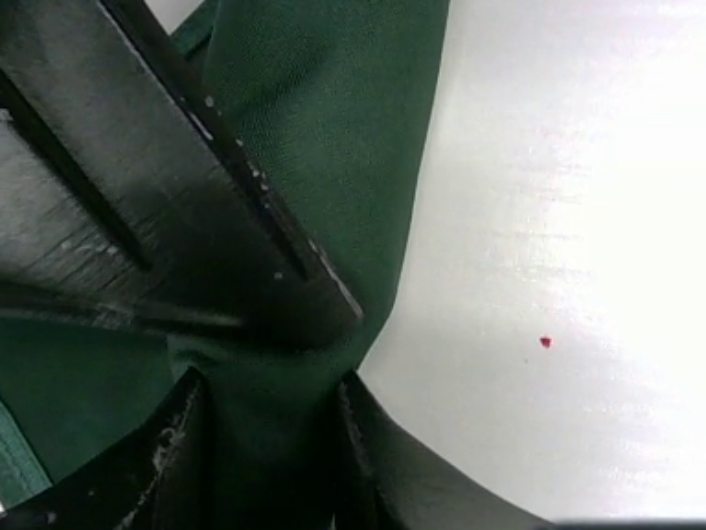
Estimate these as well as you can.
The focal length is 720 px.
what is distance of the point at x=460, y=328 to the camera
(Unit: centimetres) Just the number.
15.0
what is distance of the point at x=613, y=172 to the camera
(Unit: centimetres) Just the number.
14.5
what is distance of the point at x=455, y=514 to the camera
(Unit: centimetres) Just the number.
7.8
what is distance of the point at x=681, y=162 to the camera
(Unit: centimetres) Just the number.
14.2
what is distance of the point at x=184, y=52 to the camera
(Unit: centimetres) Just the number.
17.1
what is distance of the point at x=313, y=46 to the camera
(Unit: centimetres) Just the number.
14.5
